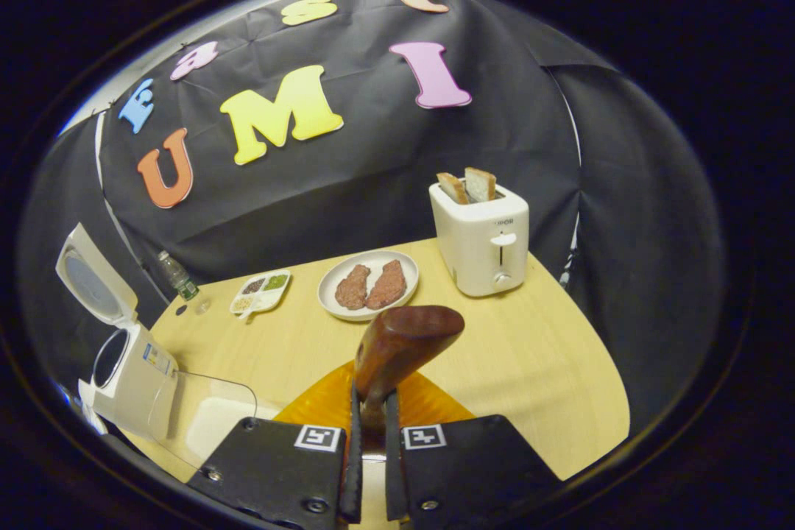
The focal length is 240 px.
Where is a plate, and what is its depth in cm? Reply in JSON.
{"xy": [373, 258], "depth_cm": 52.7}
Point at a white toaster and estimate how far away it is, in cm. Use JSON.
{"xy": [481, 227], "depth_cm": 28.1}
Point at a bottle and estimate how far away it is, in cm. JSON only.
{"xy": [177, 274], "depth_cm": 49.1}
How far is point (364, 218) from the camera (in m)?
0.684
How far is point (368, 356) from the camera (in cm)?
8.1
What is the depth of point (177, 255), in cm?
72.8
